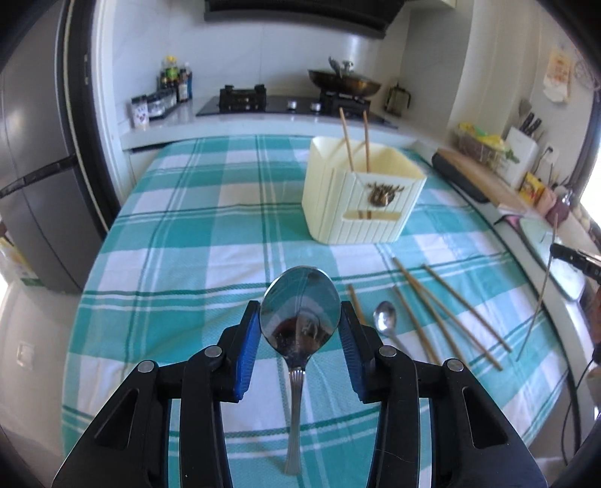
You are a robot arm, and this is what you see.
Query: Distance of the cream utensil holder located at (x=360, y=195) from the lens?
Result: 29.0 cm
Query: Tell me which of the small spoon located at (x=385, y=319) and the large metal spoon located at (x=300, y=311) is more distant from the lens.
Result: the small spoon
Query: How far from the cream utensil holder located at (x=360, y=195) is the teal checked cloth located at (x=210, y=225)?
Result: 23.2 cm
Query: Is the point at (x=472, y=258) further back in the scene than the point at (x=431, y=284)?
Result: yep
